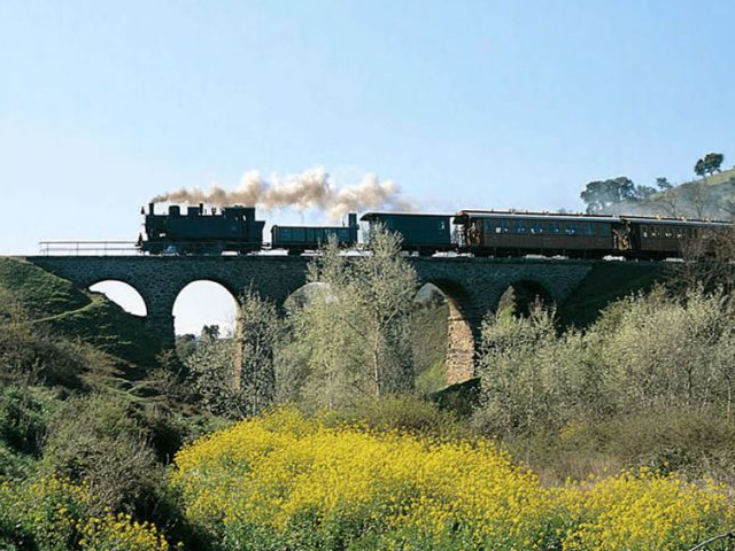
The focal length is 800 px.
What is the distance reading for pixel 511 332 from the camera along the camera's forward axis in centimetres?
3260

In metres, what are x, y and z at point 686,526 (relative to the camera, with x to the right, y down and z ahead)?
(4.92, 3.87, 12.28)

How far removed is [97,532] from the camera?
12744 mm

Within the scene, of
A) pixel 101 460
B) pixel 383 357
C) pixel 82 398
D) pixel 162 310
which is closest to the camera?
pixel 101 460

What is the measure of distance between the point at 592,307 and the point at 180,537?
44.1 metres

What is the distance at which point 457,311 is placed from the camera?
182 ft

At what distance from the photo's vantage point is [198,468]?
1854 centimetres

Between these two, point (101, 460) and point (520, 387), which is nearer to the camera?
point (101, 460)

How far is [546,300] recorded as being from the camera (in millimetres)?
57769

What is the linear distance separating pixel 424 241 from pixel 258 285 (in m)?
12.0

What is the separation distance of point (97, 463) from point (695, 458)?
1313 cm

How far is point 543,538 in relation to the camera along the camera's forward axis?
13.2 m

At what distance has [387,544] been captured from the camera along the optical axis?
43.8ft

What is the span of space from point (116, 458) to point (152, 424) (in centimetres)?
775

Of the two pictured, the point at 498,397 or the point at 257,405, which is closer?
the point at 498,397

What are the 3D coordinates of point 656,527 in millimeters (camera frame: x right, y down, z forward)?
(4376, 3819, 12061)

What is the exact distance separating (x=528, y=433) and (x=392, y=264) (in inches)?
522

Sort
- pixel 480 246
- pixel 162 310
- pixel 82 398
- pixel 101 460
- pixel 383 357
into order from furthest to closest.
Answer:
pixel 480 246 → pixel 162 310 → pixel 383 357 → pixel 82 398 → pixel 101 460

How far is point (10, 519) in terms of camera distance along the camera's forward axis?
12265 mm

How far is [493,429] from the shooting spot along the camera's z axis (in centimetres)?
2657

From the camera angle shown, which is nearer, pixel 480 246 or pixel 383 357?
pixel 383 357

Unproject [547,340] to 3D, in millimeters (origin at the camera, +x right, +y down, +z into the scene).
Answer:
(6897, 2490, 30541)

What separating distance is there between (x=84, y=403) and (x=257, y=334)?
17.0 metres
